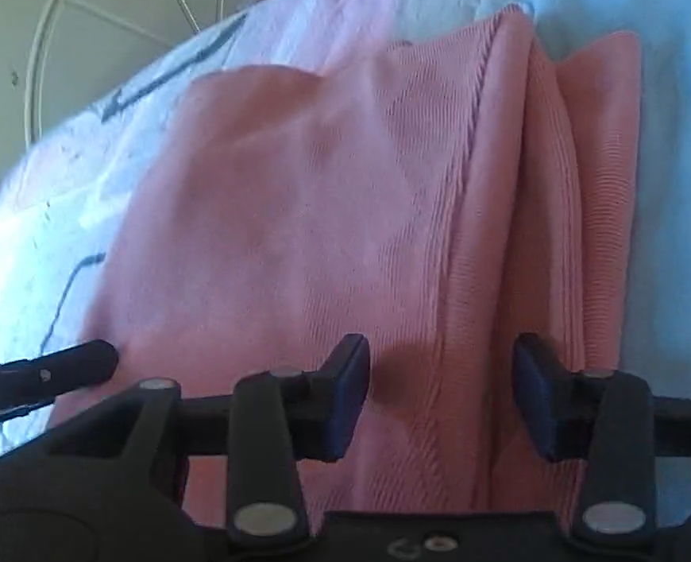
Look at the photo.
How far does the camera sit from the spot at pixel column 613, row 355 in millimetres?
approximately 146 mm

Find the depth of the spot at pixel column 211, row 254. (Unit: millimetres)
approximately 225 mm

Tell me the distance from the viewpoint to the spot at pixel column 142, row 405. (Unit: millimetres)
approximately 91 mm

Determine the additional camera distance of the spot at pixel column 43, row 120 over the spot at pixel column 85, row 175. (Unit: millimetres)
approximately 573 mm

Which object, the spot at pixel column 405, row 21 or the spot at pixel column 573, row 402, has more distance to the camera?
the spot at pixel column 405, row 21

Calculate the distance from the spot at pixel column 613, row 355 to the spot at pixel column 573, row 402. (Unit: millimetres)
approximately 59 mm

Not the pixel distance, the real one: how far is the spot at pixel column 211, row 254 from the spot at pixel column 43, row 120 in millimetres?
approximately 1180 mm

